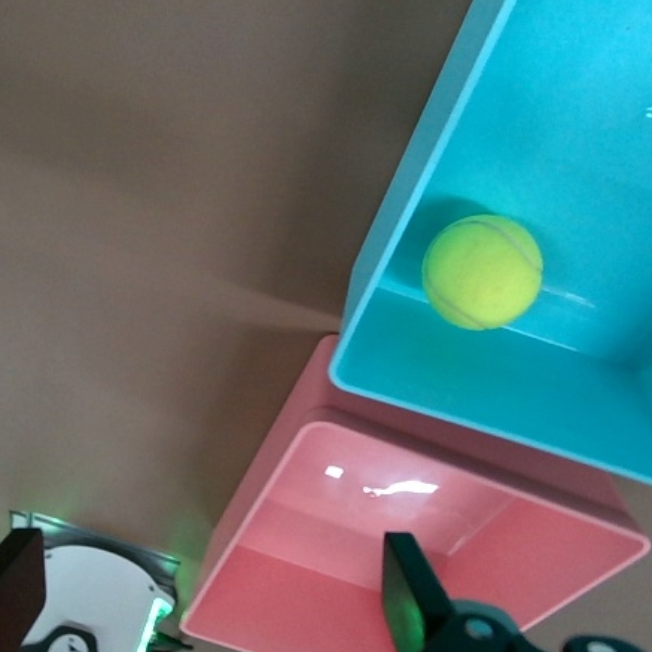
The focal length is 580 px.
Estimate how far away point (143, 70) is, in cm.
34.3
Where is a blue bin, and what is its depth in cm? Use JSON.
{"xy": [575, 119], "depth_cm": 33.3}
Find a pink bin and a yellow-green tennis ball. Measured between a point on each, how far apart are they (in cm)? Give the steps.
Pink bin: at (518, 526), depth: about 49.6 cm
Yellow-green tennis ball: at (483, 265), depth: about 33.0 cm
Offset across the image: about 22.7 cm
Depth offset = 49.6 - 33.0 = 16.6 cm
Total distance = sqrt(offset across the image^2 + depth offset^2) = sqrt(22.7^2 + 16.6^2) = 28.1 cm
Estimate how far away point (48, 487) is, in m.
0.57
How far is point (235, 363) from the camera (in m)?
0.47
